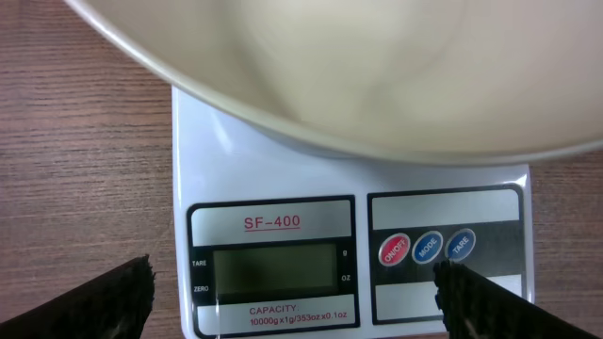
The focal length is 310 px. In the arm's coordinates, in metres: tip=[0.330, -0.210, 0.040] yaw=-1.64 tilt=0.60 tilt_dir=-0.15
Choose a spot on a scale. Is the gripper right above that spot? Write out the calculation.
Scale: at (315, 234)
Where the gripper would land: (296, 263)
Gap right in the image ≈ 0.007 m
Gap up in the image ≈ 0.012 m
Image right, in the arm's axes = (cos(yaw), sin(yaw)) = (cos(-1.64), sin(-1.64)) = (-0.069, -0.998)
Image up, in the arm's axes = (-sin(yaw), cos(yaw)) = (0.998, -0.069)
Move = gap right × image right + gap up × image up = 0.007 × (-0.069, -0.998) + 0.012 × (0.998, -0.069) = (0.011, -0.008) m
Goal = tip + move = (0.330, -0.210) + (0.011, -0.008) = (0.341, -0.218) m
Distance to move = √(0.011² + (-0.008)²) = 0.014 m
Lined up (within 0.02 m)? 0.014 < 0.02, so yes
